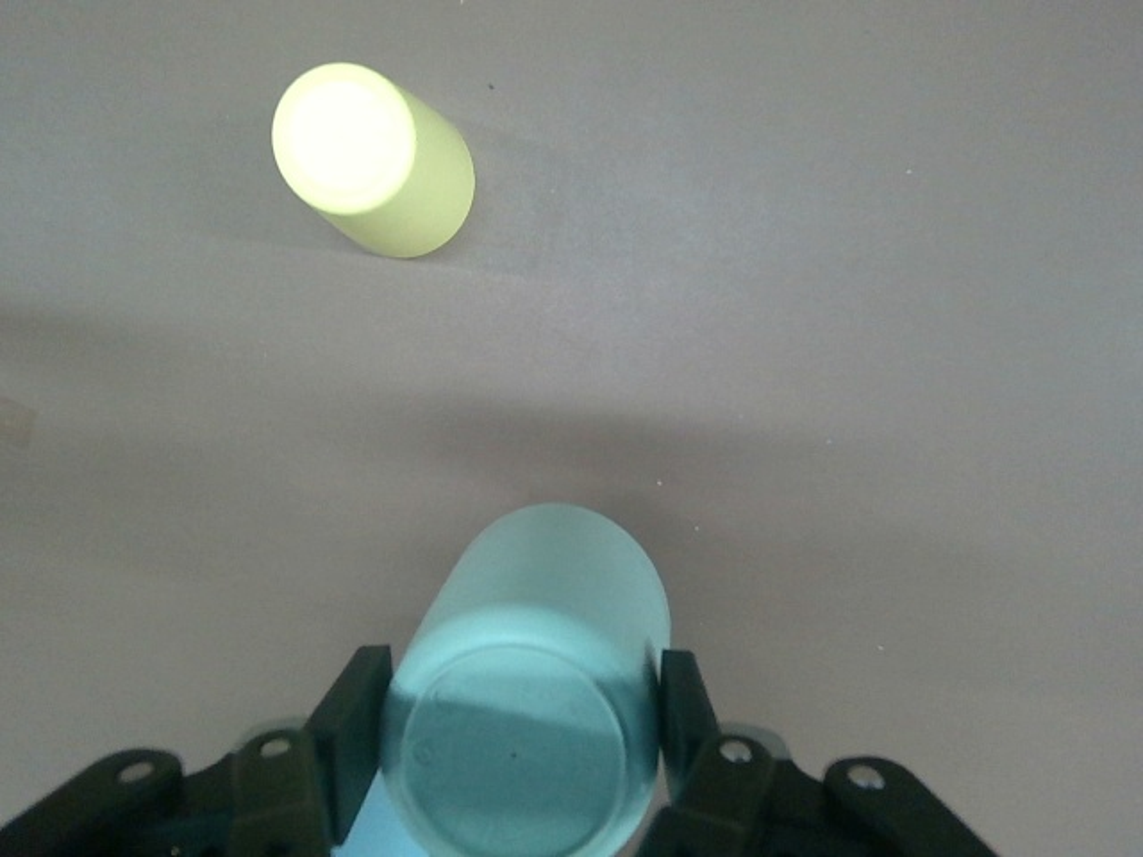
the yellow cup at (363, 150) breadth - 6 cm
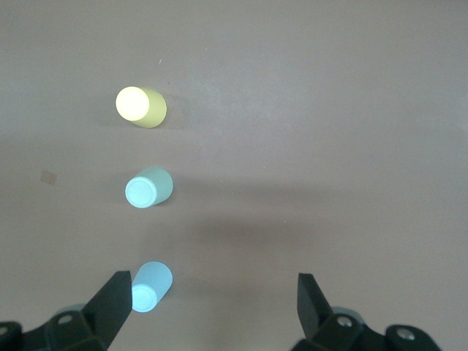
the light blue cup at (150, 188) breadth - 7 cm
